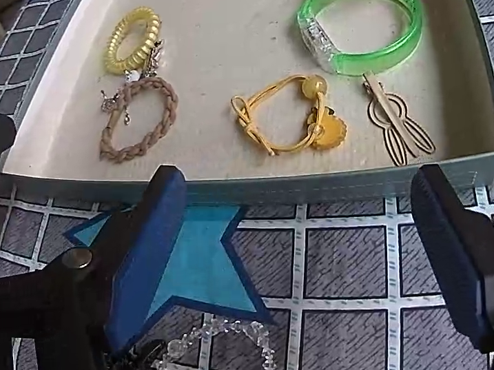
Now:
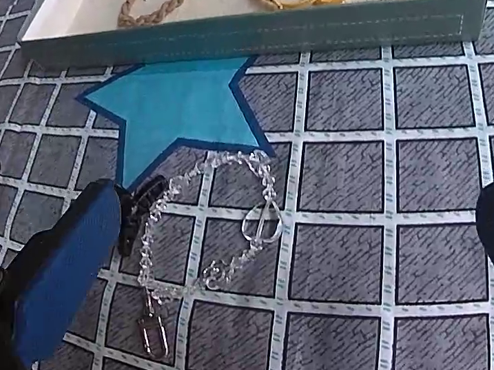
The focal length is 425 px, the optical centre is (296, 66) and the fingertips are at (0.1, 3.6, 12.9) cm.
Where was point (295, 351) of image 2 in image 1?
out of view
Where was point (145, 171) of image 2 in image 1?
[143, 327]
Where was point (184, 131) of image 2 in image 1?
[179, 289]
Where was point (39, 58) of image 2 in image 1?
[22, 186]
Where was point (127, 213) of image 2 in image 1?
out of view
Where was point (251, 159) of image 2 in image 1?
[249, 329]
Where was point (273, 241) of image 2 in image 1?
out of view
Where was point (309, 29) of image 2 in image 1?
[305, 191]
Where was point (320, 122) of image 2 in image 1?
[320, 289]
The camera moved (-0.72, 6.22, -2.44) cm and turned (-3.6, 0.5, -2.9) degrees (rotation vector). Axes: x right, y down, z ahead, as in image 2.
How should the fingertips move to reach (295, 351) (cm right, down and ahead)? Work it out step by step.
Match in image 1: out of view, so can't triangulate
Estimated depth ≈ 14.1 cm
Right of the camera ≈ 0.0 cm
Down from the camera ≈ 11.3 cm
Offset = (right, down, depth) − fingertips = (0.0, 11.3, 14.1) − (0.1, 3.6, 12.9) = (-0.1, 7.7, 1.2) cm
If I closed now, would that point be between the fingertips? no
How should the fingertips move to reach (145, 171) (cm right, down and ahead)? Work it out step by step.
Match in image 1: (143, 327)
Lens distortion: too large to triangulate
Estimated depth ≈ 20.6 cm
Right of the camera ≈ -7.8 cm
Down from the camera ≈ 5.5 cm
Offset = (right, down, depth) − fingertips = (-7.8, 5.5, 20.6) − (0.1, 3.6, 12.9) = (-7.9, 1.9, 7.7) cm
If I closed now, would that point be between the fingertips? no
